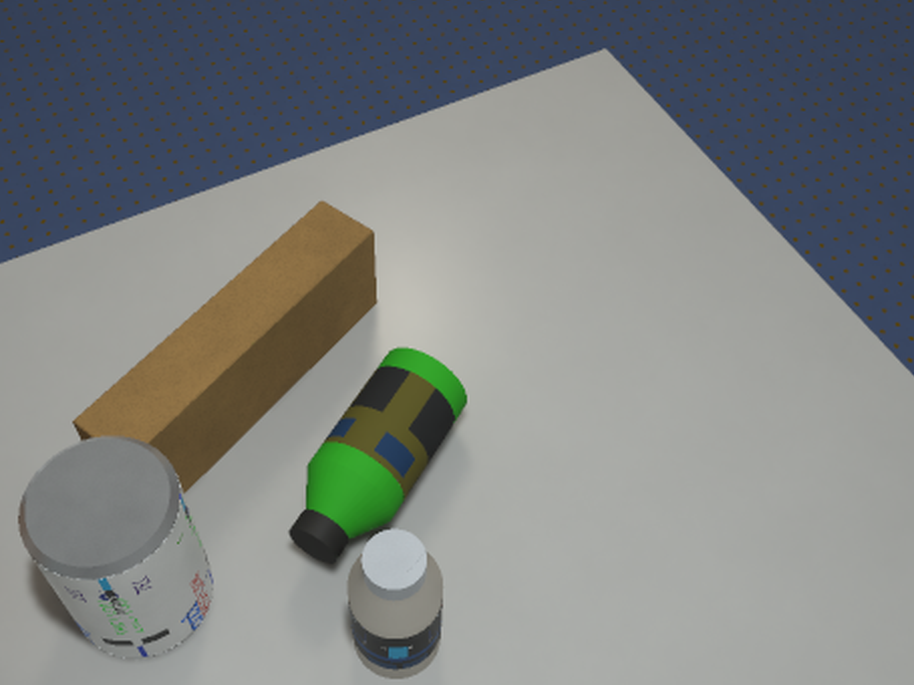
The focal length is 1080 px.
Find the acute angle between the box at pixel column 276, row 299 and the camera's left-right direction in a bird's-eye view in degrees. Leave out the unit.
53

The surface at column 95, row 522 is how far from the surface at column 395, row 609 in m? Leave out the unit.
0.143

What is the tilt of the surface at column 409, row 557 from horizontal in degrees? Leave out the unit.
0

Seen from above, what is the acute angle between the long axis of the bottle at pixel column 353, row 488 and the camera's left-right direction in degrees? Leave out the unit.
61

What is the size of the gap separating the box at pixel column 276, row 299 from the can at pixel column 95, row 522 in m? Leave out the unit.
0.004

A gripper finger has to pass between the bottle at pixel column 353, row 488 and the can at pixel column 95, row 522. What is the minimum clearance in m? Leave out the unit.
0.045

